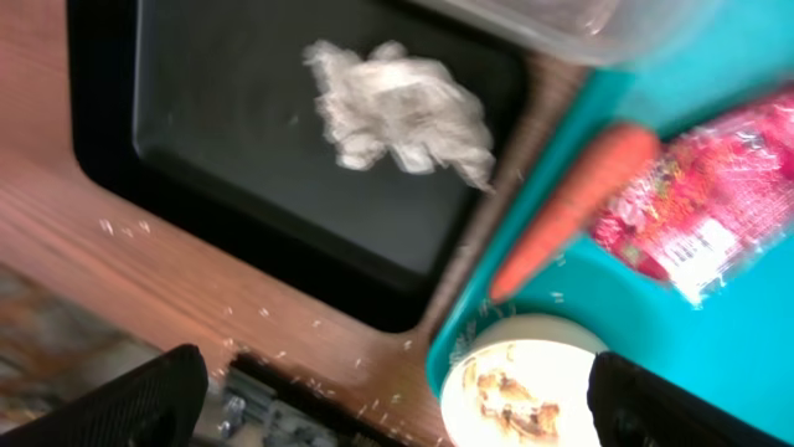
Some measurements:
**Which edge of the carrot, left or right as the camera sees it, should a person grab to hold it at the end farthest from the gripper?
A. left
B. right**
B

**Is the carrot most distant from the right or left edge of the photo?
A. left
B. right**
A

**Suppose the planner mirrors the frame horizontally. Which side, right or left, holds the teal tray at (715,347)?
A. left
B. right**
A

